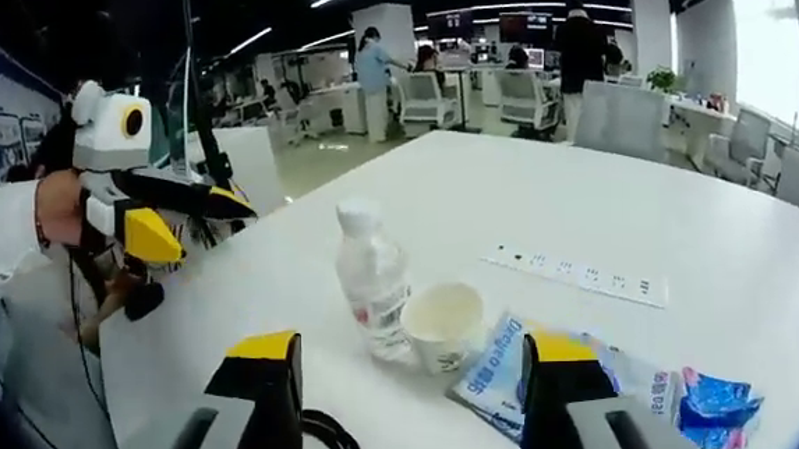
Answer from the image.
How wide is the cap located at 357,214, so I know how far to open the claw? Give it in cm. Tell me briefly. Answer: 3.1 cm wide.
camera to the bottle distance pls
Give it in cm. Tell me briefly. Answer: Close to 22.3 cm.
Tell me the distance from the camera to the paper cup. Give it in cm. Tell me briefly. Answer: Estimated at 23.3 cm.
